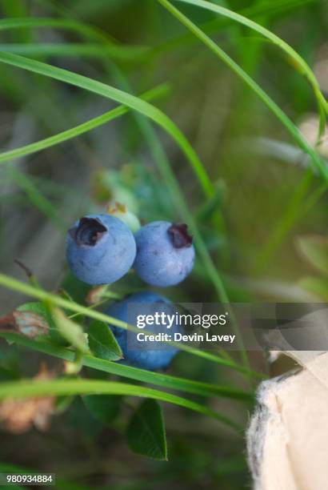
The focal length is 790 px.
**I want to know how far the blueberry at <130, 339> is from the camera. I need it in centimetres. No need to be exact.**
Roughly 10 centimetres

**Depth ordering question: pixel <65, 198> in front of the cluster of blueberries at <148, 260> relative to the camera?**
No

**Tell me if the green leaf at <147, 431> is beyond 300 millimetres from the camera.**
No

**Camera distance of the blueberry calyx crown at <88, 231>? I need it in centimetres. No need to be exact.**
Roughly 9 centimetres

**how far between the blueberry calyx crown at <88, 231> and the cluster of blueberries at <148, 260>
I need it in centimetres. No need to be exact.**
Roughly 1 centimetre

